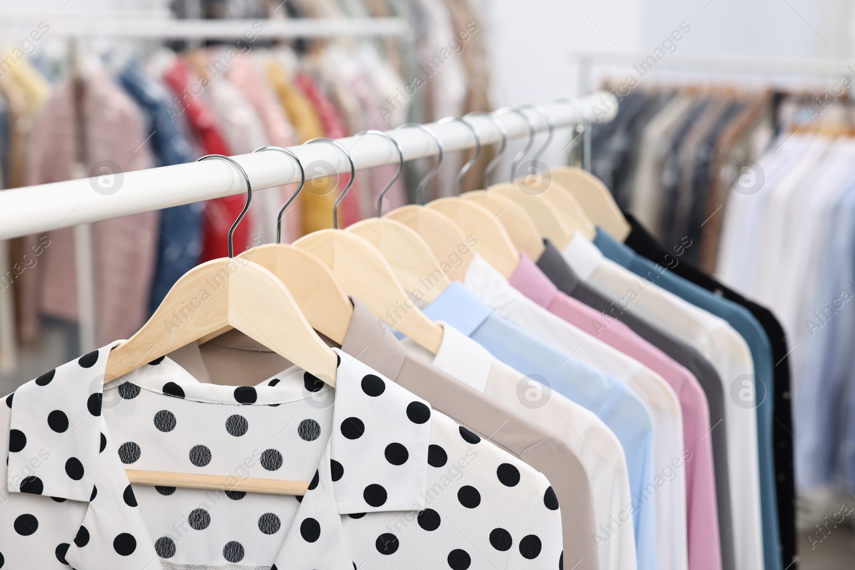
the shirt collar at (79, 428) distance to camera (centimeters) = 100.9
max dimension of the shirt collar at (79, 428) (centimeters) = 35.3
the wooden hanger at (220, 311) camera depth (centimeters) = 101.1
